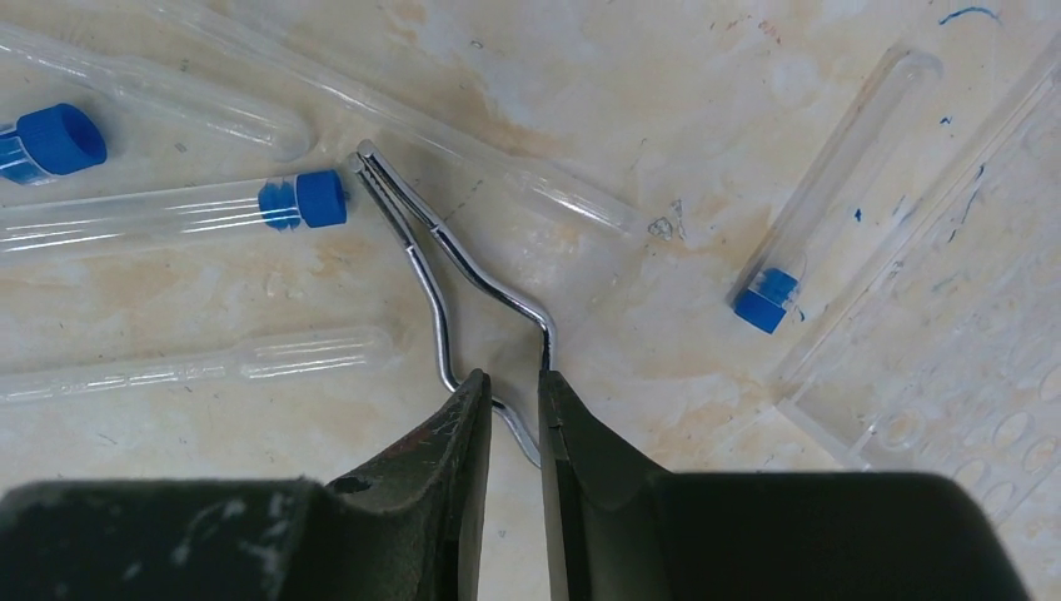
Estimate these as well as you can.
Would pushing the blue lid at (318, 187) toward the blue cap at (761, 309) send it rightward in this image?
Yes.
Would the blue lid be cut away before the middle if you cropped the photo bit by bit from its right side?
No.
